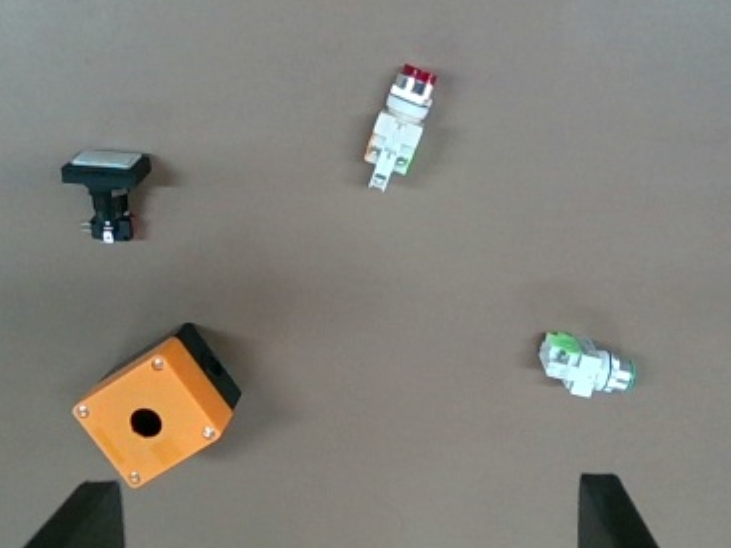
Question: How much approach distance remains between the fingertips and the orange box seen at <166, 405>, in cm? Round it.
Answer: 34 centimetres

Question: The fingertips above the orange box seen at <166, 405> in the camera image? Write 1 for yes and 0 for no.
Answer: 0

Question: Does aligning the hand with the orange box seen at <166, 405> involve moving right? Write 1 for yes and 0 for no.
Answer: 0

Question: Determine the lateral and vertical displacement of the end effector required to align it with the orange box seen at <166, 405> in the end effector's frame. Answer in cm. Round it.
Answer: 15 centimetres to the left, 10 centimetres down

